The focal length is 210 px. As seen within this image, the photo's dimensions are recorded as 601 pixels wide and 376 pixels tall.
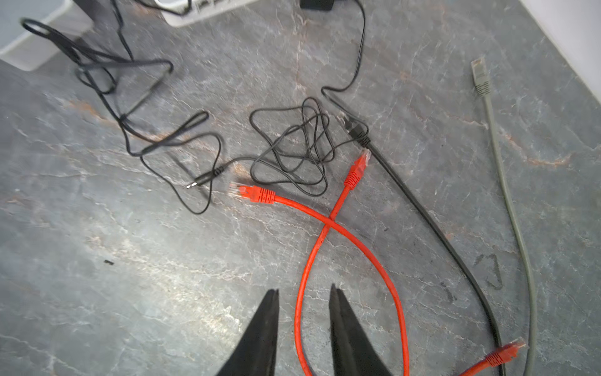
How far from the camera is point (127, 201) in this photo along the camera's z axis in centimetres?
18.6

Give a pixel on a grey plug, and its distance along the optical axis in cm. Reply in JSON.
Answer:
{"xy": [478, 70], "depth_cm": 25.8}

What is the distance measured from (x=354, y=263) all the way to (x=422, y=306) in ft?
0.306

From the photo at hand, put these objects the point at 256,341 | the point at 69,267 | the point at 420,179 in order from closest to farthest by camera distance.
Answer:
the point at 256,341 < the point at 69,267 < the point at 420,179

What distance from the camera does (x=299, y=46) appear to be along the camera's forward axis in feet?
0.731

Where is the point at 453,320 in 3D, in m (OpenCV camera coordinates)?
(0.172, 0.150, 0.242)

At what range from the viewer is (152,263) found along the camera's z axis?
0.613ft

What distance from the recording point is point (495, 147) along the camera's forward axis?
0.855 feet

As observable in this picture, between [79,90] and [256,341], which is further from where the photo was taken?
[79,90]

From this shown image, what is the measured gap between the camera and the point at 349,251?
0.222m

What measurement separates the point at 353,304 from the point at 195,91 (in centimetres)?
25.4

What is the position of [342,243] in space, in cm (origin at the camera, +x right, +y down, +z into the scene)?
(4.1, 6.2, 22.1)

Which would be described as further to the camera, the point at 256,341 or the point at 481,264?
the point at 481,264

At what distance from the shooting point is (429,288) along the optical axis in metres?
0.238

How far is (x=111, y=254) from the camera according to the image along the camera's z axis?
7.15 inches

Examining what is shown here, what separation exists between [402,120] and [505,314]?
254mm

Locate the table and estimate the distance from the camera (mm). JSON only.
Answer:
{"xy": [130, 293], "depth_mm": 183}

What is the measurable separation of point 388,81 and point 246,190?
19.4cm

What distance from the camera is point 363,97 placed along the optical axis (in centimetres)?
23.4
